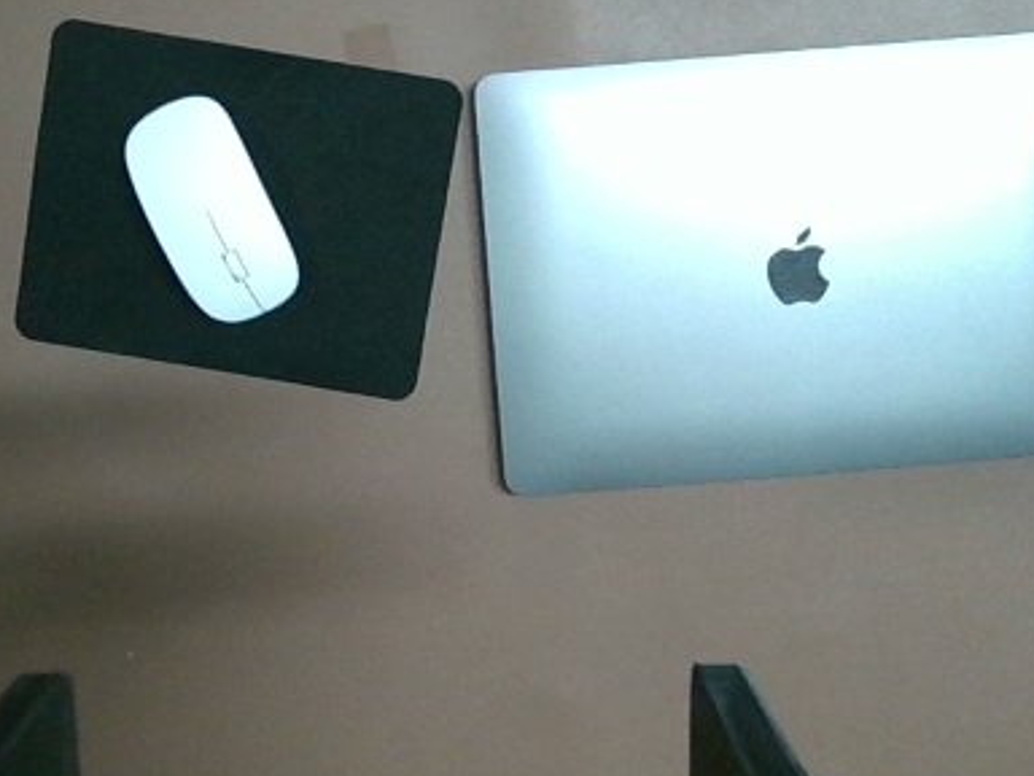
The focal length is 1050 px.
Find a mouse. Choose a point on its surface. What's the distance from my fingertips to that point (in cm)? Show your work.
Where the fingertips would meet: at (390, 691), depth ≈ 16.4 cm
Mouse: at (216, 224), depth ≈ 50.2 cm
Forward = object depth - fingertip depth = 50.2 - 16.4 = 33.8 cm
Right of the fingertips ≈ -10.4 cm
Down from the fingertips ≈ -9.7 cm
Straight-line distance = √(forward² + right² + down²) = √(33.8² + (-10.4)² + (-9.7)²) = 36.7 cm
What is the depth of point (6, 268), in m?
0.526
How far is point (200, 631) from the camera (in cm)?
54.4
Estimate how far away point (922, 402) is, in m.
0.520
